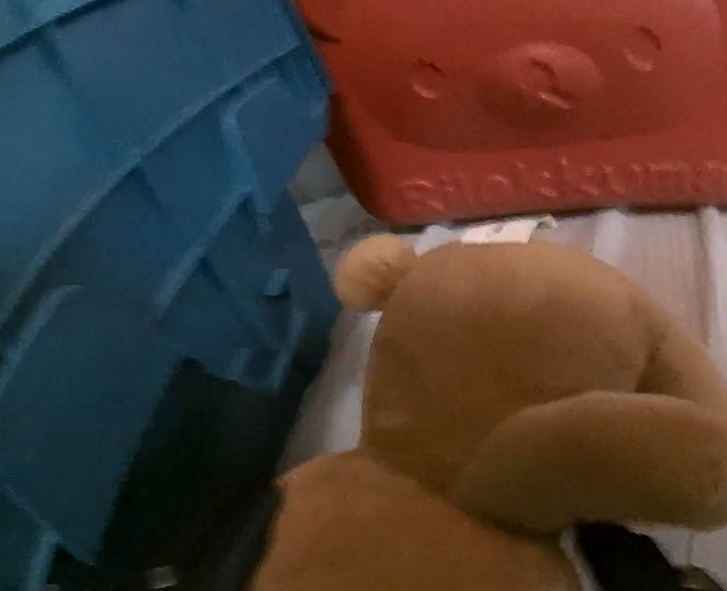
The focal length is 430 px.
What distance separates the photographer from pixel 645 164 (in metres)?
0.185

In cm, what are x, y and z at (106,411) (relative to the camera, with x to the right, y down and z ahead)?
(-5.9, 2.3, 8.3)

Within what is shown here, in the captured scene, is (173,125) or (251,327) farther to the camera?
(251,327)

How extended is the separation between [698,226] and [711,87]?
3.46 inches

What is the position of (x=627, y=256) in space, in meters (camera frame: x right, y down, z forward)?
(0.138, -0.026, 0.199)

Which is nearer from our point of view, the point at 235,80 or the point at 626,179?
the point at 235,80

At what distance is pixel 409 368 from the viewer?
0.089 meters

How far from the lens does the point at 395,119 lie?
0.712 ft

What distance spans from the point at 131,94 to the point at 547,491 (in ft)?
0.441

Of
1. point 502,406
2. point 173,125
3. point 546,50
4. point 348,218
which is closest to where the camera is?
point 502,406

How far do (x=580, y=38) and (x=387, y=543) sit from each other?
20.0cm

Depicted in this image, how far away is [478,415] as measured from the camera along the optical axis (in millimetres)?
78

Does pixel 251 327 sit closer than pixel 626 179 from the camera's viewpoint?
Yes

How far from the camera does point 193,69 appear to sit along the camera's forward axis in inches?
4.59

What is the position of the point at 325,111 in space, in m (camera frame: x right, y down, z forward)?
(-0.020, -0.087, 0.191)

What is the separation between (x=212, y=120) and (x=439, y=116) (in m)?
0.124

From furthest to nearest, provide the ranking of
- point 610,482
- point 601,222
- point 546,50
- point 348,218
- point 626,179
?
point 348,218
point 601,222
point 626,179
point 546,50
point 610,482

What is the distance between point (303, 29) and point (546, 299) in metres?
0.176

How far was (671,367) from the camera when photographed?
0.231 feet

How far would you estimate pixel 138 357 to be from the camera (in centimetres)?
9.4

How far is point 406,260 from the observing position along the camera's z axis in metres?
0.103

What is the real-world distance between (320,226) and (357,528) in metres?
0.298

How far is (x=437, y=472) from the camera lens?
80 mm
